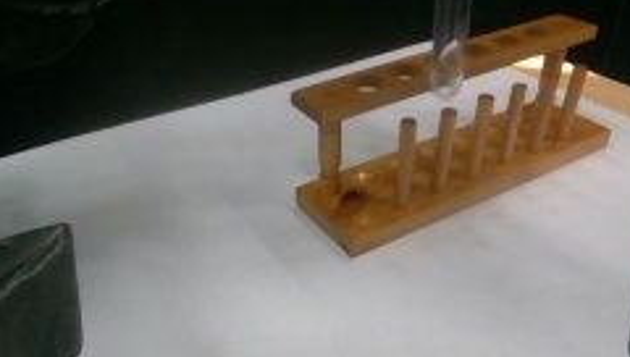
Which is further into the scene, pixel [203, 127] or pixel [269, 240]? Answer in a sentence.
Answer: It's pixel [203, 127].
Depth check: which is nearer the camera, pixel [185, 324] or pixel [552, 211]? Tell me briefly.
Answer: Pixel [185, 324], I think.
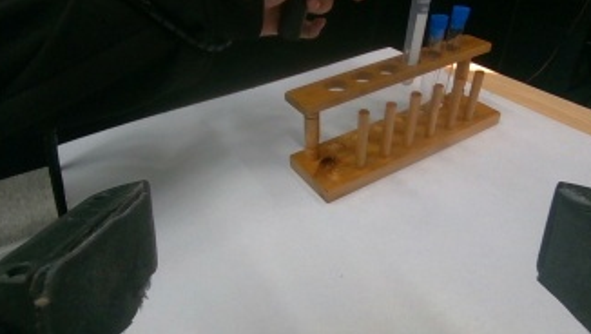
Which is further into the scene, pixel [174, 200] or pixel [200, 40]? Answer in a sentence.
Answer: It's pixel [174, 200].
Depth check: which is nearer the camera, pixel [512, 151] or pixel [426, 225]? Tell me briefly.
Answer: Pixel [426, 225], I think.
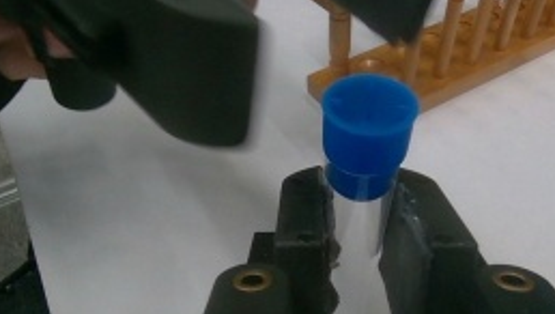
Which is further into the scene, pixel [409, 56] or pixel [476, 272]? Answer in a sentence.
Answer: It's pixel [409, 56].
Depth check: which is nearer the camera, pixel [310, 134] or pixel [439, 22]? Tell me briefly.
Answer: Pixel [310, 134], I think.
